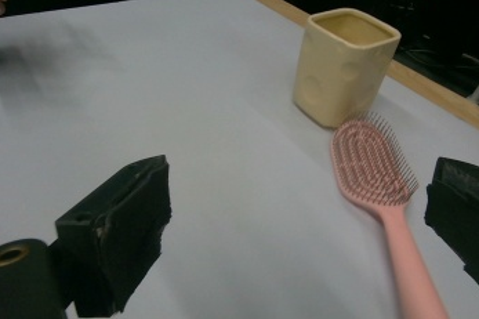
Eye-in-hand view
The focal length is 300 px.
[INFO] the cream square cup seen at (345, 65) camera range: 30 centimeters
[INFO] viewer distance to the pink hairbrush seen at (381, 196): 28 centimeters
[INFO] the cream square cup seen at (345, 65) breadth: 10 centimeters
